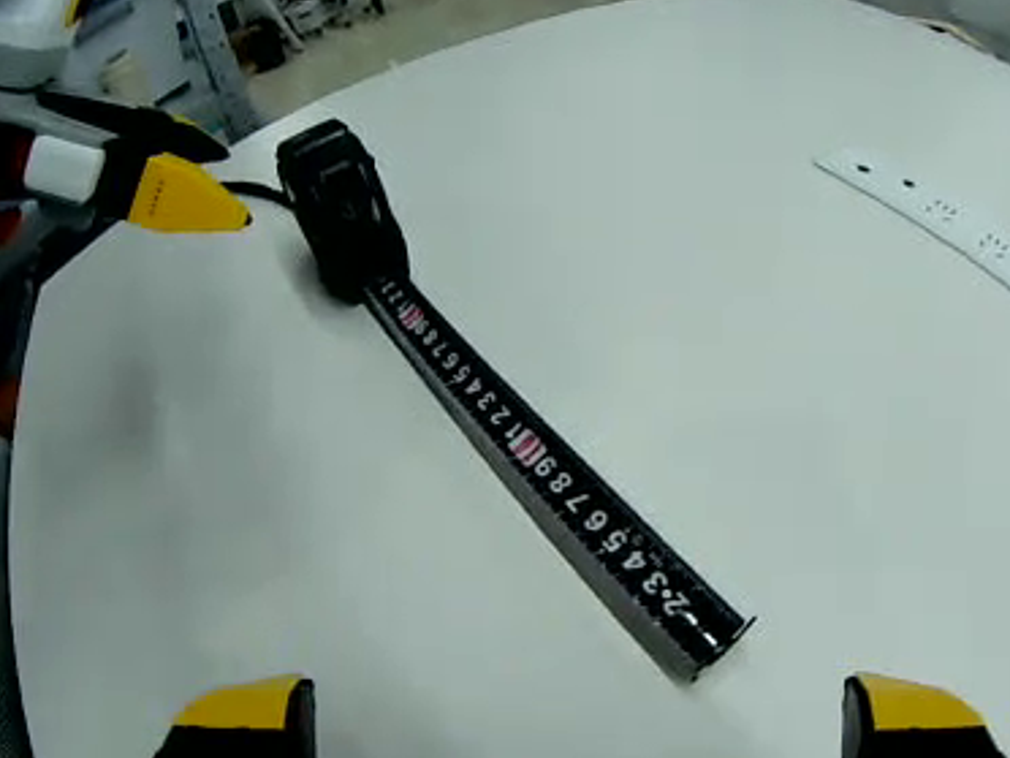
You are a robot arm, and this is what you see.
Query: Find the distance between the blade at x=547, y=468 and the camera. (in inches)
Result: 8.0 in
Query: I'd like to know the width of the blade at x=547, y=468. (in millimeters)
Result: 26 mm
